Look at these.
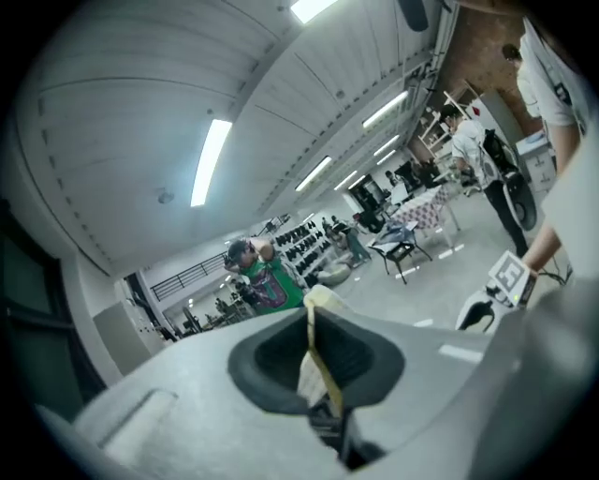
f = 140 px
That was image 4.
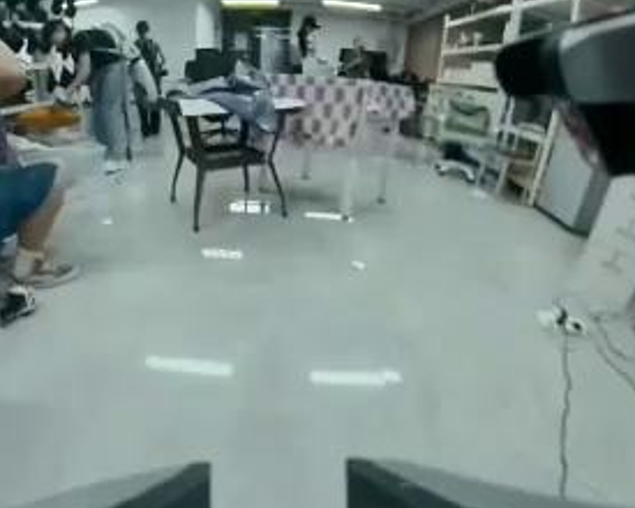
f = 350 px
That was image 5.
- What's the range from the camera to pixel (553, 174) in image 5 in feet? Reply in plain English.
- Its depth is about 9.3 ft.
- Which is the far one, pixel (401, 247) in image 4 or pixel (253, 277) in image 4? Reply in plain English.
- The more distant is pixel (401, 247) in image 4.
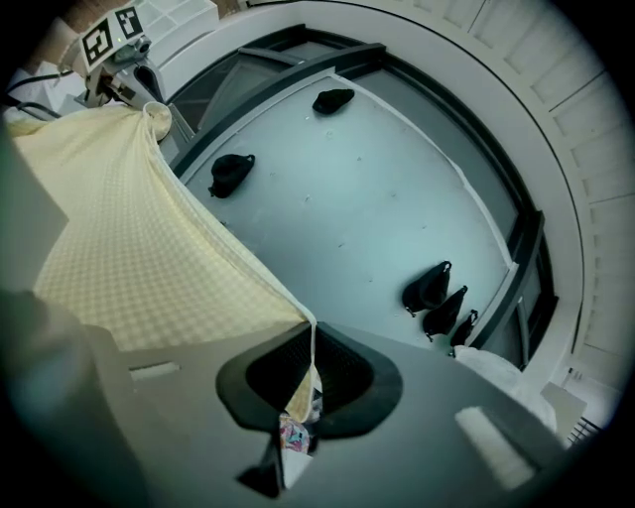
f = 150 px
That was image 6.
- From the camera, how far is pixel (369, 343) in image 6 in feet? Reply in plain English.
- Maybe 1.8 ft.
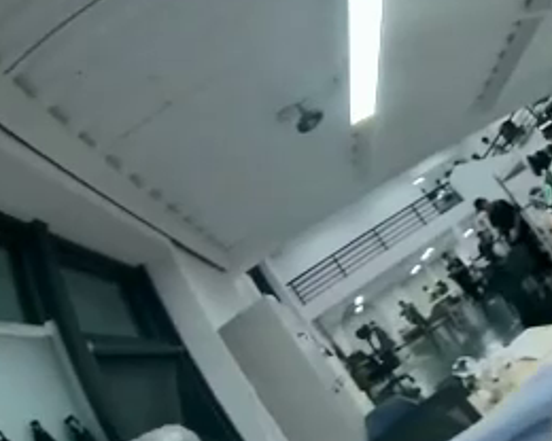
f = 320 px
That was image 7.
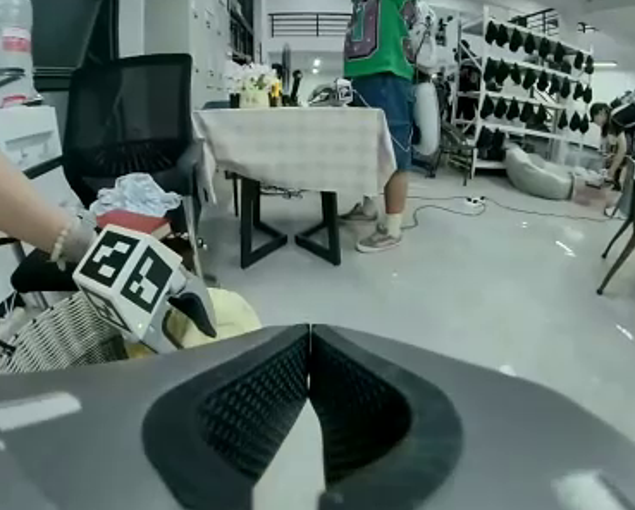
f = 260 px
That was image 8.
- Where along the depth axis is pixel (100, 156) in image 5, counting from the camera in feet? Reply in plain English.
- About 8.8 ft from the camera.
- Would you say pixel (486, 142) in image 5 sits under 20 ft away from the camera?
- yes
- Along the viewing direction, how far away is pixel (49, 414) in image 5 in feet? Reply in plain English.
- Close to 2.3 ft.
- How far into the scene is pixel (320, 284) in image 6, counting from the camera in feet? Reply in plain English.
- I'd estimate 1.9 ft.
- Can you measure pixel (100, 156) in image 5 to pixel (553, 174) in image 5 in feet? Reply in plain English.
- I get 13.1 ft.
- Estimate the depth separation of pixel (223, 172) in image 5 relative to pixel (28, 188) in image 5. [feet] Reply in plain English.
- 6.1 ft more distance.
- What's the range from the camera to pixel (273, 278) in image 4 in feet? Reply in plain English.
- Somewhere near 3.8 ft.
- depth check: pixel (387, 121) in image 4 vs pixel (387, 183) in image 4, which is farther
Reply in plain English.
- pixel (387, 183) in image 4
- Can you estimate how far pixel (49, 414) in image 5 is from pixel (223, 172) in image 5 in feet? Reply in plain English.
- About 8.0 ft, straight-line.
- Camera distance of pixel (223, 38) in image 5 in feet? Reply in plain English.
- Somewhere near 16.3 ft.
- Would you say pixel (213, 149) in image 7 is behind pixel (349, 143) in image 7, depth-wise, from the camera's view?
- no
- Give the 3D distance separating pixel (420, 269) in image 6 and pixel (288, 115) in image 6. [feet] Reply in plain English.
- The distance is about 3.2 ft.
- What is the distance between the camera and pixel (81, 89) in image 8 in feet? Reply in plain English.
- It's 2.0 ft away.
